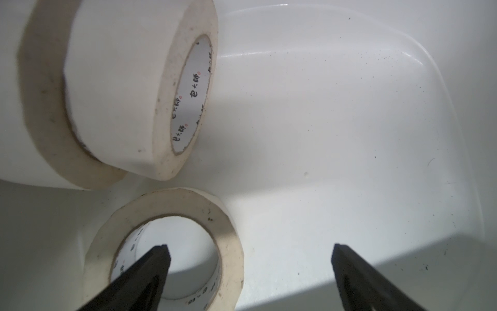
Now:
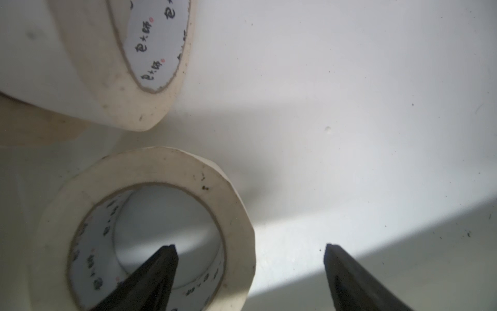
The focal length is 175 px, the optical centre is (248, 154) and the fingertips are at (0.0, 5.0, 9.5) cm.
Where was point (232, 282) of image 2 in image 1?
[225, 293]
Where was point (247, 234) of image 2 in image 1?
[239, 255]
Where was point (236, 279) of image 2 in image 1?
[228, 291]
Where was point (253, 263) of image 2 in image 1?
[242, 279]
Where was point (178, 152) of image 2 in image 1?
[193, 193]
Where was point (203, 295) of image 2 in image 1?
[202, 303]
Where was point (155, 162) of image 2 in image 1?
[177, 199]
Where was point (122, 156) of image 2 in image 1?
[155, 194]
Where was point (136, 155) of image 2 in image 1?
[165, 193]
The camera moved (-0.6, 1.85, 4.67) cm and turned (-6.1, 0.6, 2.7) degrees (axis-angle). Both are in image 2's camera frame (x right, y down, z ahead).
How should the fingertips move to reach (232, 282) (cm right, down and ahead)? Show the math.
In image 1: (225, 293)
Lens distortion: small, but non-square pixels can throw off triangulation
Estimated depth ≈ 9.3 cm
Right of the camera ≈ -0.8 cm
Down from the camera ≈ 6.4 cm
From the fingertips = (right, down, depth) - fingertips = (-0.8, 6.4, 9.3) - (0.0, 5.0, 9.5) = (-0.8, 1.4, -0.2) cm
Would closing now pinch that exact spot? maybe
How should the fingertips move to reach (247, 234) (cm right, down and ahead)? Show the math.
In image 1: (239, 255)
Lens distortion: small
Without the rotation = (239, 255) rotated by (6.1, -0.6, -2.7) degrees = (242, 232)
Parallax in x = 242 - 247 = -5 px, too small to triangulate
Estimated depth ≈ 9.3 cm
Right of the camera ≈ 0.0 cm
Down from the camera ≈ 4.0 cm
From the fingertips = (right, down, depth) - fingertips = (0.0, 4.0, 9.3) - (0.0, 5.0, 9.5) = (0.0, -1.0, -0.2) cm
Would closing now pinch that exact spot? maybe
